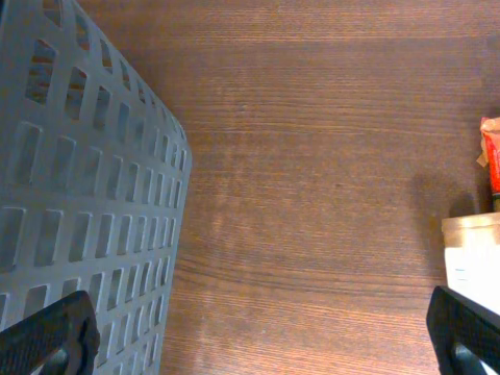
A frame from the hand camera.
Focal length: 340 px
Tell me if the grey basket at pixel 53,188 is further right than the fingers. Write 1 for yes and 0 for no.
0

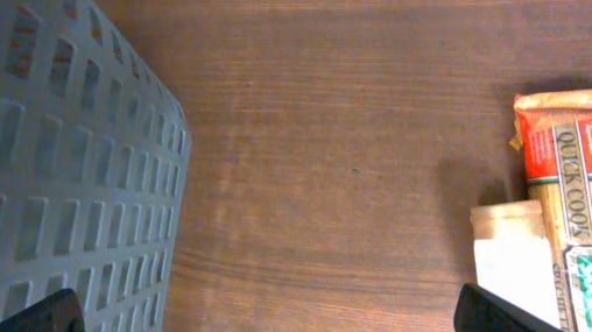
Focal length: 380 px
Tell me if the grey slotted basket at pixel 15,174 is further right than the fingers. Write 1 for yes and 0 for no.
0

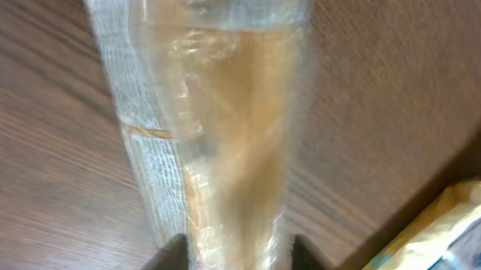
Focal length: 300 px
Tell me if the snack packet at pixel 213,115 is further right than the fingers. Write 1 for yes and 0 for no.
0

